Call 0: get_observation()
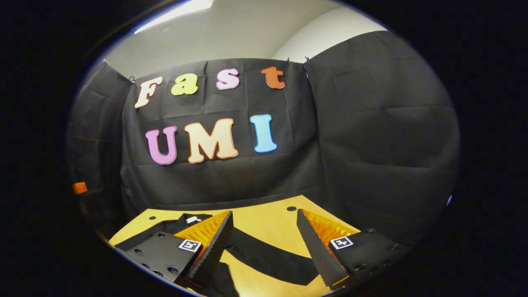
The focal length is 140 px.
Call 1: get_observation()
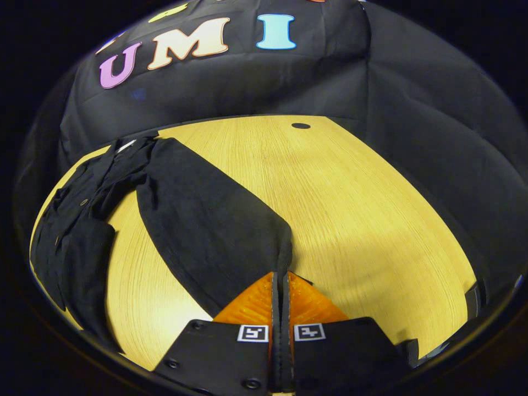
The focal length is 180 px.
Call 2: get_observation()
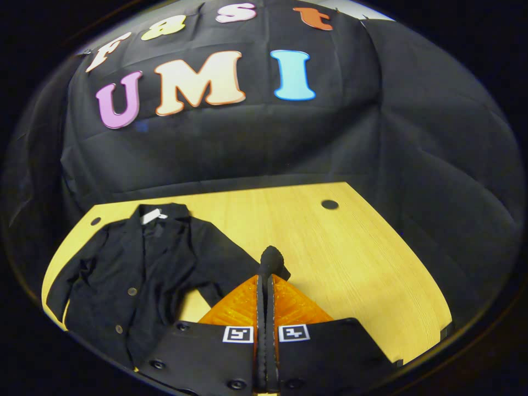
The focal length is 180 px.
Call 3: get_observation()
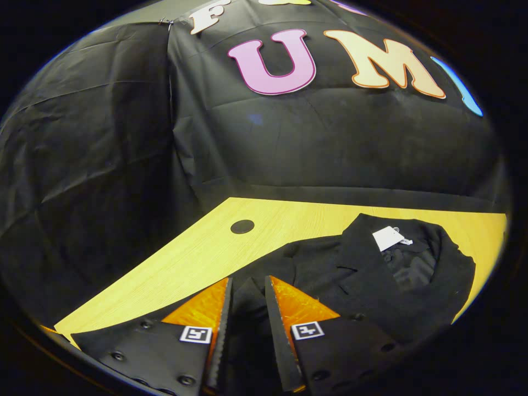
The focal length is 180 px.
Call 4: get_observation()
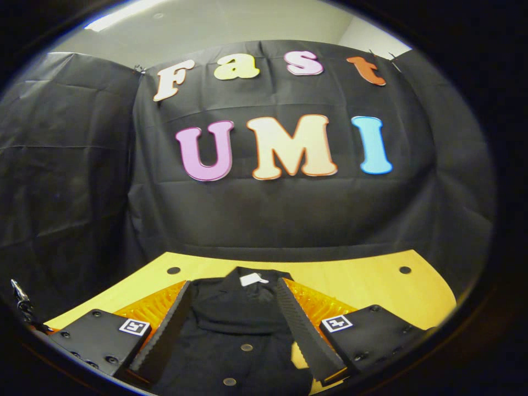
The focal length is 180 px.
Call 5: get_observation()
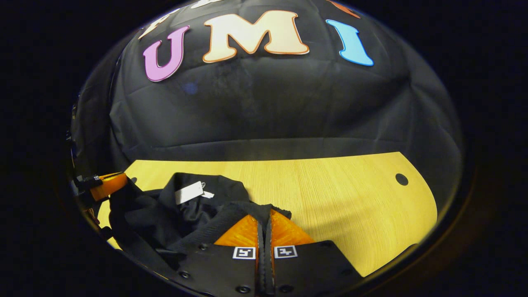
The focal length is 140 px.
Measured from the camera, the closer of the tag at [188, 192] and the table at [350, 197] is the table.
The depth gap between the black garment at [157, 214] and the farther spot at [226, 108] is 25.8 cm.
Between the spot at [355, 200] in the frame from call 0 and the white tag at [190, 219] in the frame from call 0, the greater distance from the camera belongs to the spot at [355, 200] in the frame from call 0.
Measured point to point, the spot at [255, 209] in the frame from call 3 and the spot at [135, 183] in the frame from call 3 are 44.3 cm apart.
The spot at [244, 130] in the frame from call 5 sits 47.6 cm from the camera.
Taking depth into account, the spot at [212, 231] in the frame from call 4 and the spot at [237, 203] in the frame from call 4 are 19.1 cm apart.
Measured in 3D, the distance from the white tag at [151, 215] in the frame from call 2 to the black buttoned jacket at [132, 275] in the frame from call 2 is 24.8 cm.
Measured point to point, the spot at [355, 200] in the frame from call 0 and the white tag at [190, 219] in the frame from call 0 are 104.7 cm apart.
